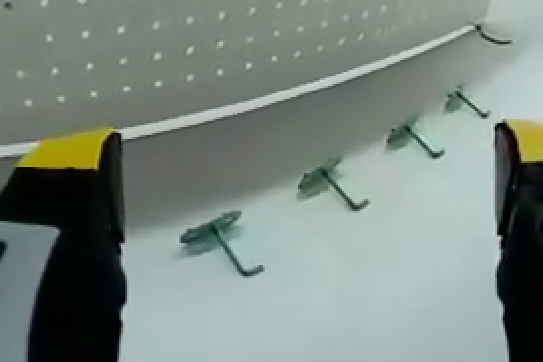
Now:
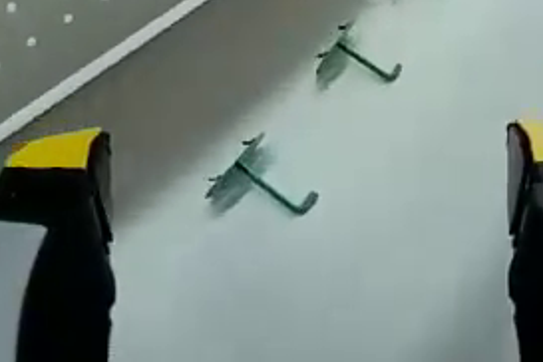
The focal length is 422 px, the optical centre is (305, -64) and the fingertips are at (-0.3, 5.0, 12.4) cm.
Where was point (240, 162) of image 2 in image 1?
[215, 226]
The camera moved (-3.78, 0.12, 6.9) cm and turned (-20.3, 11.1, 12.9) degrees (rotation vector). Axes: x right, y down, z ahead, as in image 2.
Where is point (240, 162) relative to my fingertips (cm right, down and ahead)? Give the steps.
In image 1: (215, 226)
Lens distortion: too large to triangulate
Depth by eye ~ 18.4 cm
Right of the camera ~ -3.1 cm
Down from the camera ~ 11.1 cm
Offset = (right, down, depth) - fingertips = (-3.1, 11.1, 18.4) - (-0.3, 5.0, 12.4) = (-2.8, 6.1, 6.0) cm
Between the fingers? no
